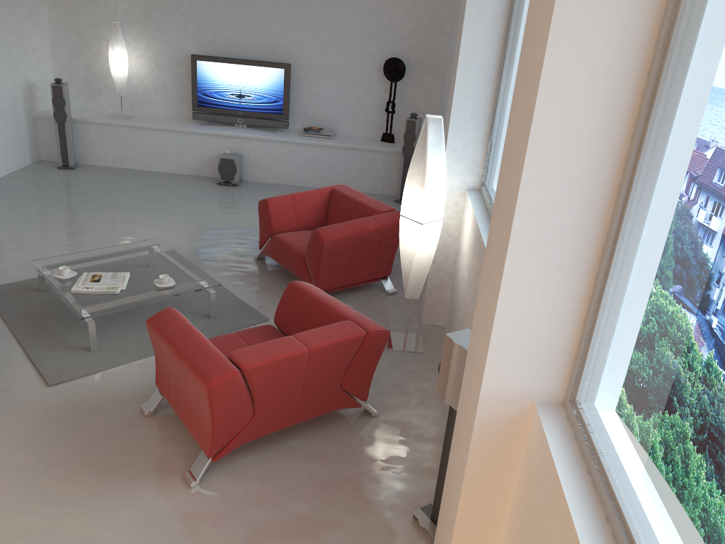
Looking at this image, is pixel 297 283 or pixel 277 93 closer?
pixel 297 283

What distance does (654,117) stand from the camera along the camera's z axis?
179 cm

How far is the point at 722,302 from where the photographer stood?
4.42ft

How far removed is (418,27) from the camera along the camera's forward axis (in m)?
8.40

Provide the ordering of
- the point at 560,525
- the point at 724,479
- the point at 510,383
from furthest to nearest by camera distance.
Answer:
the point at 510,383
the point at 560,525
the point at 724,479

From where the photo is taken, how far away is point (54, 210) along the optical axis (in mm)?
7059

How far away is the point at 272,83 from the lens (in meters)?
8.57

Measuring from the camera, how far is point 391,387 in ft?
14.5

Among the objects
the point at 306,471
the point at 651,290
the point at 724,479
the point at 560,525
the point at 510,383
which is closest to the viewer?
the point at 724,479

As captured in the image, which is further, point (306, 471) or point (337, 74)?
point (337, 74)

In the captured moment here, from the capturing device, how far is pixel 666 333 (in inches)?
62.5

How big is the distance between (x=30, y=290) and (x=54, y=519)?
269 cm

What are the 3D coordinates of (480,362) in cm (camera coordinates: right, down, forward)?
(44, 34, 233)

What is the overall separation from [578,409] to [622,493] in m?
0.42

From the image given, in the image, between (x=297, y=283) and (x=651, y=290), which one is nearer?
(x=651, y=290)

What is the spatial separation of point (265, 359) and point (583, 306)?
1709mm

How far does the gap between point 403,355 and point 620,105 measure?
3206 millimetres

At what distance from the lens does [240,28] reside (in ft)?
28.1

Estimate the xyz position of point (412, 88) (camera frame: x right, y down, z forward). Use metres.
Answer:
(0.69, -2.55, 8.72)

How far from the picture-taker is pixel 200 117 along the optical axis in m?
8.82

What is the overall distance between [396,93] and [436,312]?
449cm

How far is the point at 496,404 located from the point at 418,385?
2189mm

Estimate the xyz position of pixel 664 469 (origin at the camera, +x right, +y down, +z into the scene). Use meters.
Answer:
(0.73, 0.48, 1.53)
